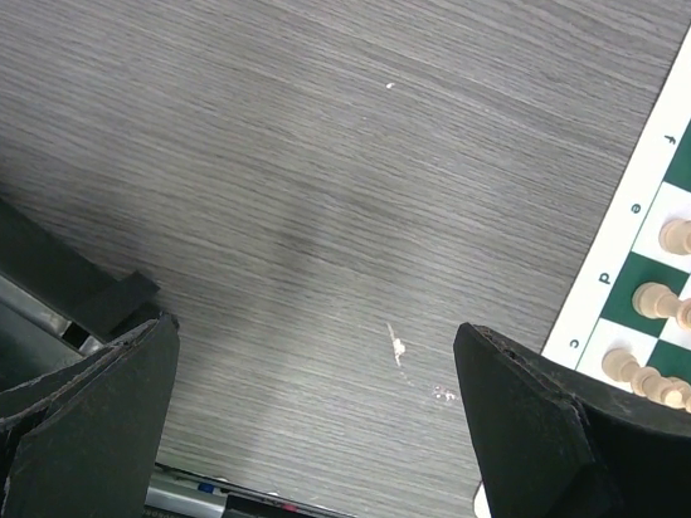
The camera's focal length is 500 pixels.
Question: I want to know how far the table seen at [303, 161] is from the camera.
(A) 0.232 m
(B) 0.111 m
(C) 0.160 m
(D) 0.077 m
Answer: A

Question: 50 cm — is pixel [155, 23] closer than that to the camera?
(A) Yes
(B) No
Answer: A

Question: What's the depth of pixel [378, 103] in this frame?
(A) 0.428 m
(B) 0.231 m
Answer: B

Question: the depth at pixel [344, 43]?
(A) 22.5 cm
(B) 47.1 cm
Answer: A

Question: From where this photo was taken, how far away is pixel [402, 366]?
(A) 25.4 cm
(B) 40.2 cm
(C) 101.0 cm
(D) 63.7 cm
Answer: A

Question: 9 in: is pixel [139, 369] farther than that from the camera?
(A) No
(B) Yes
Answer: A

